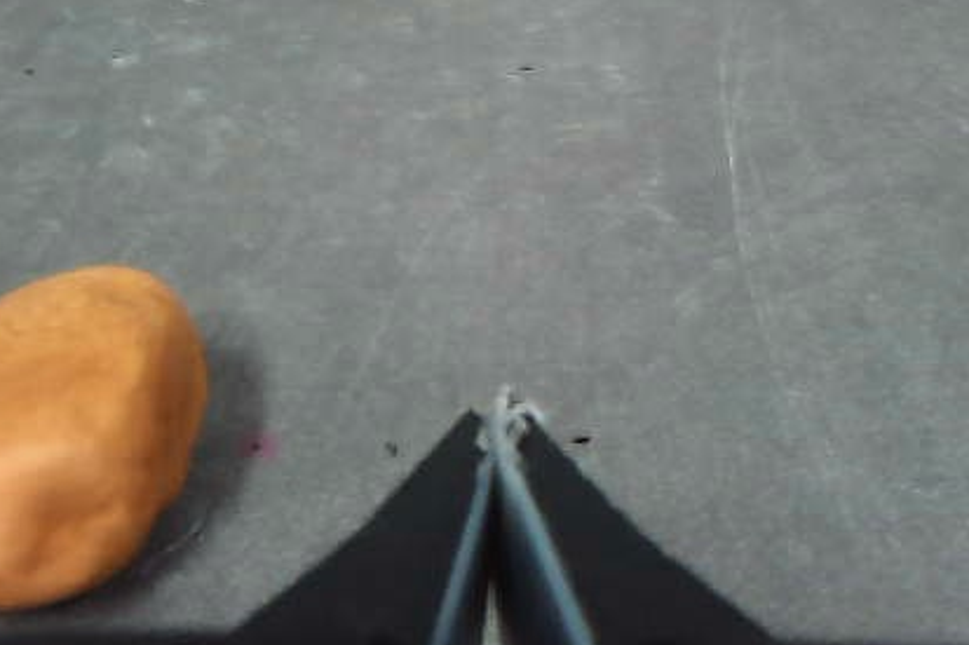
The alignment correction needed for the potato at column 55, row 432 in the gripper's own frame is 96 mm left and 50 mm down.
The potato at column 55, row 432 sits 135 mm from the gripper's fingertips.
